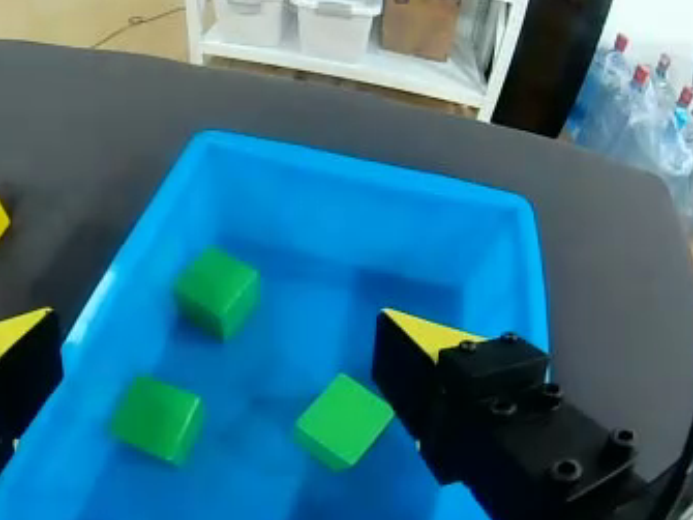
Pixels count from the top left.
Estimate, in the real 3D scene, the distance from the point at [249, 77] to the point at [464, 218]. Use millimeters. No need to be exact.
242
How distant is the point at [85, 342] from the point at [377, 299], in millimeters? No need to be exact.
150
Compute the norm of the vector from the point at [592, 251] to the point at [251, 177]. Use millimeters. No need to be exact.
252
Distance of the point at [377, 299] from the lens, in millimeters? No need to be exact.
239
